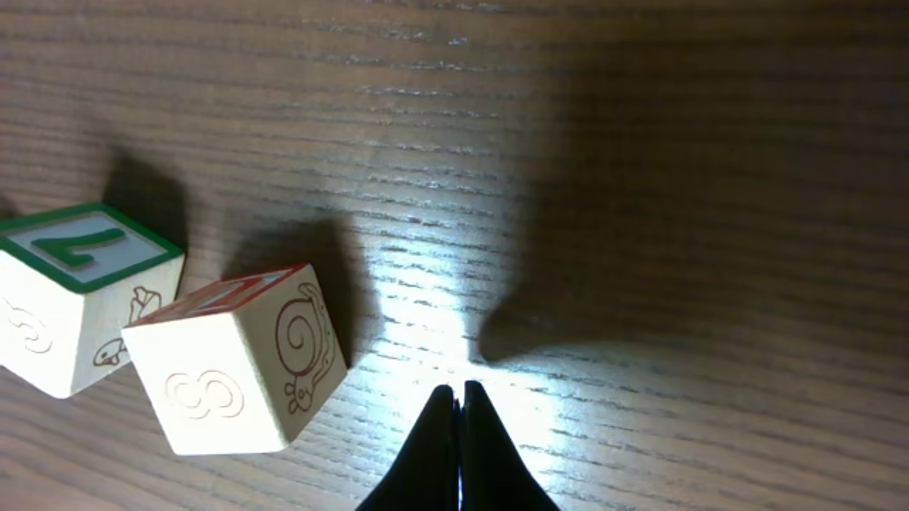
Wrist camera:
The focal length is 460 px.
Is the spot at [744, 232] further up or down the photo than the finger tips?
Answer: The spot at [744, 232] is further up in the photo.
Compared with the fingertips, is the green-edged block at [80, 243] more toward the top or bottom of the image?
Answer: The green-edged block at [80, 243] is closer to the top edge than the fingertips.
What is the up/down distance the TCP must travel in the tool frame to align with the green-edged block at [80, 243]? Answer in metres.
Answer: Relative to where the jaws point in the wrist view, the green-edged block at [80, 243] is 0.029 m up.
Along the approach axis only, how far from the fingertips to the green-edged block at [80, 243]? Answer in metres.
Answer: The along-axis distance from the fingertips to the green-edged block at [80, 243] works out to 0.024 m.
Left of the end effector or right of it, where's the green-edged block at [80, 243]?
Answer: To bring the tool in line with the green-edged block at [80, 243], nudge it left.
